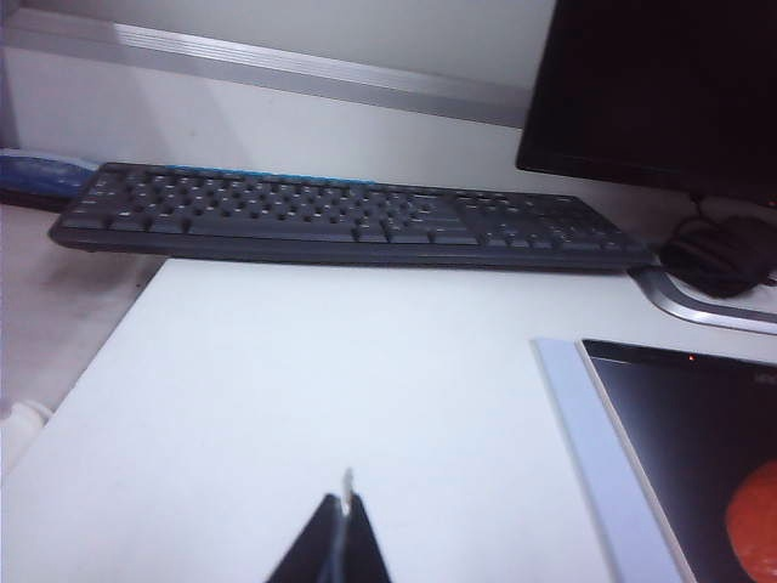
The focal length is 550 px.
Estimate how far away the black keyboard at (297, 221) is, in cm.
40.8
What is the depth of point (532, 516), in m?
0.228
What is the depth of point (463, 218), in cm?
44.9
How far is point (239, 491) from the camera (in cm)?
21.7
